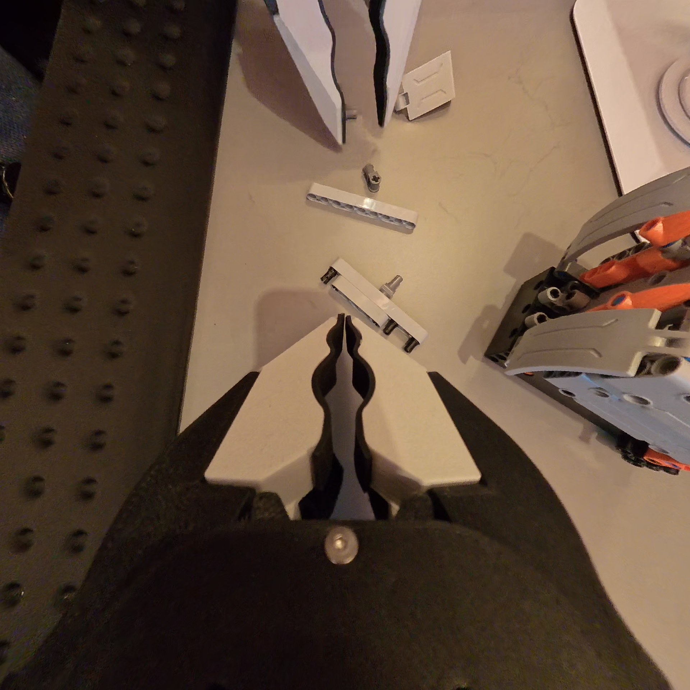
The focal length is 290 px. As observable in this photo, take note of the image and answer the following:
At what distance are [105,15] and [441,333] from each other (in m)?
0.280

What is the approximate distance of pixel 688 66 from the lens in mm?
209

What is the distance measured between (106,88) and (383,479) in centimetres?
25.3

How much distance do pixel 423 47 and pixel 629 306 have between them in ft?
0.776

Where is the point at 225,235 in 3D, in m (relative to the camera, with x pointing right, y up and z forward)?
(-0.074, 0.067, 0.179)

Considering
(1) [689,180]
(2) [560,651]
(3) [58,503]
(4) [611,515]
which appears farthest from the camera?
(4) [611,515]

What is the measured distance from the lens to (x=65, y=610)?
0.406 ft

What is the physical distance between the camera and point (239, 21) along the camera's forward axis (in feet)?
0.674

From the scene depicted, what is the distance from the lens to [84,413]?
0.454 ft

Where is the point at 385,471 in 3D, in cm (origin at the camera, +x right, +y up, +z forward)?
(1.0, -3.0, 6.9)

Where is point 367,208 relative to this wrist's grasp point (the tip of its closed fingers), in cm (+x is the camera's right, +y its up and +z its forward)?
(1.3, 6.9, 2.7)

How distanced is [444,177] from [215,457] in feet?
0.693

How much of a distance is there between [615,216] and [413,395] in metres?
0.125

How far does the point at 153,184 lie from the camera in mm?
160

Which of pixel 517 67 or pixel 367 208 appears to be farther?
pixel 517 67

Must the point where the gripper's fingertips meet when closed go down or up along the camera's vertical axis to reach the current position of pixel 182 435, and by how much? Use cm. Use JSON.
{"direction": "down", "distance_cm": 3.8}

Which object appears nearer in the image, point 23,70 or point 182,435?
point 182,435

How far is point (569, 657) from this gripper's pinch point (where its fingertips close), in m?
0.130

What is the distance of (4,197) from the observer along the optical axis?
167mm

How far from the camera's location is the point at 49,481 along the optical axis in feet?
0.435

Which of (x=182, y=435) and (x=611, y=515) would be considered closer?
(x=182, y=435)

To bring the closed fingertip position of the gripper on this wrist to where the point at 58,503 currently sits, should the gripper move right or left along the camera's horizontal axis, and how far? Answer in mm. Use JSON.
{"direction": "left", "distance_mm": 130}

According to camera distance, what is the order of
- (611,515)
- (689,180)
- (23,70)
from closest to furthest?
1. (689,180)
2. (611,515)
3. (23,70)

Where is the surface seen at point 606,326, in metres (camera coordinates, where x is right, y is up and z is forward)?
(0.089, 0.006, 0.098)

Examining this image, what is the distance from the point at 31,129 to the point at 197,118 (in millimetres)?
88

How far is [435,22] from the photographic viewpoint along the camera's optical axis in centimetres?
21.5

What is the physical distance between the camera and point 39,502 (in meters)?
0.131
